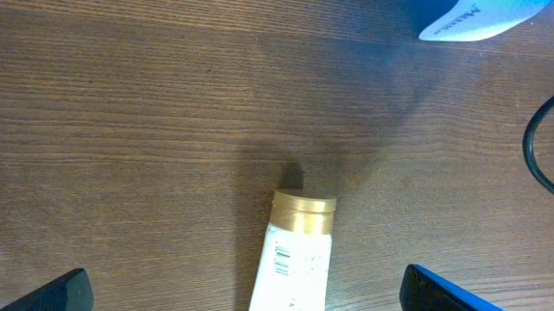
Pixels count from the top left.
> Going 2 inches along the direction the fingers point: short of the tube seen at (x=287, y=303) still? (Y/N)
Y
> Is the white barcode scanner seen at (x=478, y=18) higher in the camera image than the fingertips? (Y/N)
Y
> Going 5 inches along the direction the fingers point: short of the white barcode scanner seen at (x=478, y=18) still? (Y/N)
Y
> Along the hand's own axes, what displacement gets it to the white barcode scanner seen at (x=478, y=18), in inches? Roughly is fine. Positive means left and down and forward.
-7, -3, 8
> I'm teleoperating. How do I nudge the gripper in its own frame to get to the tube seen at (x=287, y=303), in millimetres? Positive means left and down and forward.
-30, 121, 99
